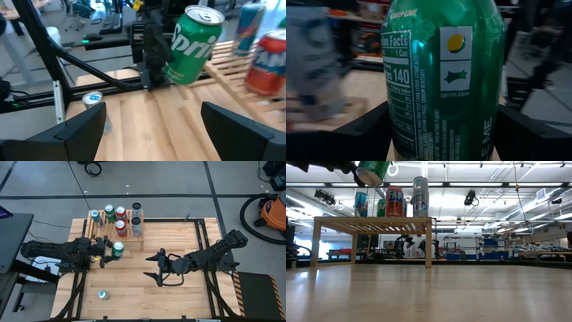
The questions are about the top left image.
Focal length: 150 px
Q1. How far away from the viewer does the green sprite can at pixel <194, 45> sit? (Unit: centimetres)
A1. It's about 22.0 centimetres away.

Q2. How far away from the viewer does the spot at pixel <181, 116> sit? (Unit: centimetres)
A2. It's about 49.9 centimetres away.

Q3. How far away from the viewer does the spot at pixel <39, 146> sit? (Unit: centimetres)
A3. It's about 4.6 centimetres away.

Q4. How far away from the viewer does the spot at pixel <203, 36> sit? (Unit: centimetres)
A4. It's about 21.0 centimetres away.

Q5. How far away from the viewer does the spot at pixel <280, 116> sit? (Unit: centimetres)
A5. It's about 27.6 centimetres away.

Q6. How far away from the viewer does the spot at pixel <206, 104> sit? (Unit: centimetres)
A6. It's about 10.2 centimetres away.

